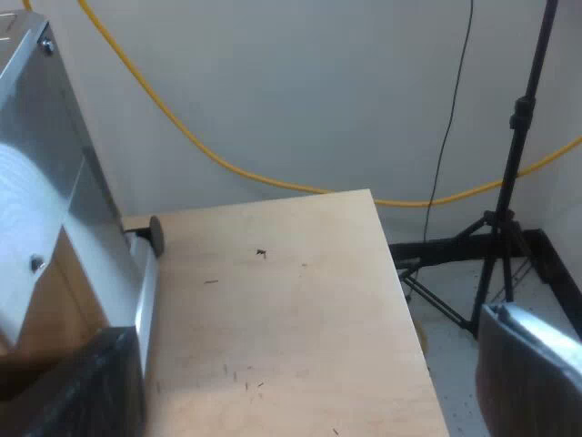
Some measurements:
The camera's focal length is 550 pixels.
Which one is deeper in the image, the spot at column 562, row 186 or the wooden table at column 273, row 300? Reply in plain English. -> In this photo, of the wooden table at column 273, row 300 and the spot at column 562, row 186, the more distant one is the spot at column 562, row 186.
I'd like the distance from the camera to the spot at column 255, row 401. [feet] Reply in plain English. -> The distance from the camera to the spot at column 255, row 401 is 1.8ft.
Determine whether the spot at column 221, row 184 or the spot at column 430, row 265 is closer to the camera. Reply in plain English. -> The spot at column 221, row 184 and the spot at column 430, row 265 differ in depth, and the closer of them is the spot at column 221, row 184.
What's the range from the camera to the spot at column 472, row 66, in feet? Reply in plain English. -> In camera coordinates, the spot at column 472, row 66 has a depth of 3.9ft.
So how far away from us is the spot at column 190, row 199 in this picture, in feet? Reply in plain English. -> The range from the camera to the spot at column 190, row 199 is 4.3ft.
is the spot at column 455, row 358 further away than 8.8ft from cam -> no
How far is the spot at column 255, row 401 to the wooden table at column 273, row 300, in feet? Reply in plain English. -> The 3D distance between the spot at column 255, row 401 and the wooden table at column 273, row 300 comes to 0.4ft.
